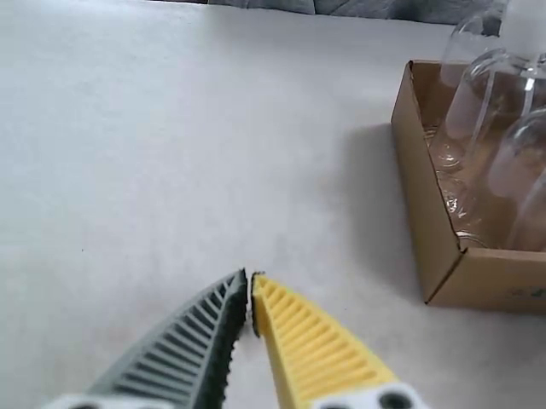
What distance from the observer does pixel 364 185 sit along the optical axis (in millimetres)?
289

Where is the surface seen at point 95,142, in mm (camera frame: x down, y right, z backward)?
(-53, -145, -315)

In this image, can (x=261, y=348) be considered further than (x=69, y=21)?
No

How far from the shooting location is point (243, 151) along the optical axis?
311mm

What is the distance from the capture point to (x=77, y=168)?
0.969 feet

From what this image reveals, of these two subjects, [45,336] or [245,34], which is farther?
[245,34]

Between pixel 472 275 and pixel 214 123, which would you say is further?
pixel 214 123

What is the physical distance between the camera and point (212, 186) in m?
0.285

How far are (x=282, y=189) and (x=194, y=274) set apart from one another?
0.091 m

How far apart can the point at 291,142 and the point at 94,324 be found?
194 mm

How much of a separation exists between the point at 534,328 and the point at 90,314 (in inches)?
9.92

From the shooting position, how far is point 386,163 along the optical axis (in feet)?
1.003

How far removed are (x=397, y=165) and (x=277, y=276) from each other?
0.138 meters

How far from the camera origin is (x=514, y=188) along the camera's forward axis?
24.0cm

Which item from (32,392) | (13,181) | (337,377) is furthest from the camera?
(13,181)

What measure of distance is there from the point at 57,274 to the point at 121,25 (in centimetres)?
31.9

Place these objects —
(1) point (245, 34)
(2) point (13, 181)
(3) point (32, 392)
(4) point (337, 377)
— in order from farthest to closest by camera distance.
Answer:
(1) point (245, 34) > (2) point (13, 181) > (3) point (32, 392) > (4) point (337, 377)

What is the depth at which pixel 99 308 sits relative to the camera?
0.223 meters

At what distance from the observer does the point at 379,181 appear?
292mm

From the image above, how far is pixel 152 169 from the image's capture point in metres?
0.295

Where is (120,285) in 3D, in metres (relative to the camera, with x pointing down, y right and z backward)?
(0.047, -0.092, -0.233)

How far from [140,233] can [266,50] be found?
0.251 m

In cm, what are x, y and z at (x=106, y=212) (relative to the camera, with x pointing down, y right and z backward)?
(0.4, -11.7, -26.8)
